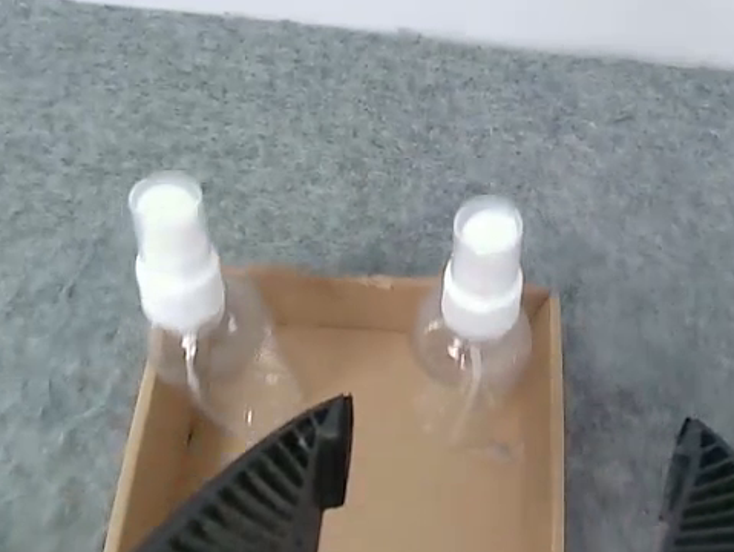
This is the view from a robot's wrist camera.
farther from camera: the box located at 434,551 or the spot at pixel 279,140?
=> the spot at pixel 279,140
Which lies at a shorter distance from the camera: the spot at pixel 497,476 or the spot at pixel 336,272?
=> the spot at pixel 497,476
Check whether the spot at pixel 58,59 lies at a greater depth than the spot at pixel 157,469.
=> yes
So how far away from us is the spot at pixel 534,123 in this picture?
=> 48.0 centimeters
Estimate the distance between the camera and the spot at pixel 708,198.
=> 43.8 centimeters
